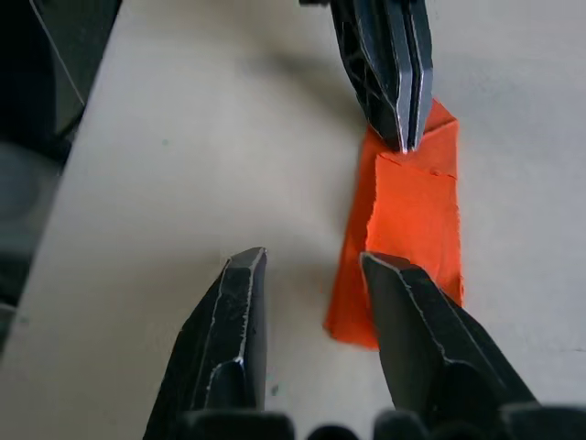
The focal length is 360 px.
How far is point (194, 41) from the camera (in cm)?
16.1
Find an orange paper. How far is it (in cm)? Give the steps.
Position in the image: (404, 215)
Opposite edges: (351, 213), (459, 237)
Span in the image = √((459 - 351)² + (237 - 213)²) = 111 px
Real span ≈ 4.1 cm
Depth = focal length × real span / span in the image = 360 × 4.1 / 111 = 13.3 cm
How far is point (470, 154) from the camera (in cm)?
15.8
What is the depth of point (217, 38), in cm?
16.3
